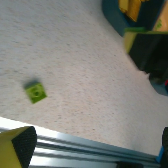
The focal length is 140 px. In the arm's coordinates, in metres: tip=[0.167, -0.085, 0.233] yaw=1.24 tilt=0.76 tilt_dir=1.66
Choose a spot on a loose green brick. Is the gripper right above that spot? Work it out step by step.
Loose green brick: pixel (36, 91)
Going straight down, the gripper lands at: (23, 85)
Gap right in the picture ≈ 0.017 m
Gap up in the picture ≈ -0.012 m
Picture right, in the arm's axes = (cos(yaw), sin(yaw)) = (cos(1.24), sin(1.24)) = (0.325, 0.946)
Picture up, in the arm's axes = (-sin(yaw), cos(yaw)) = (-0.946, 0.325)
Move = gap right · picture right + gap up · picture up = 0.017 · (0.325, 0.946) + (-0.012) · (-0.946, 0.325) = (0.017, 0.012) m
Target = tip + move = (0.167, -0.085) + (0.017, 0.012) = (0.184, -0.073) m
Length of the move = √(0.017² + 0.012²) = 0.021 m
Lined up (within 0.02 m)? 0.021 ≥ 0.02, so no
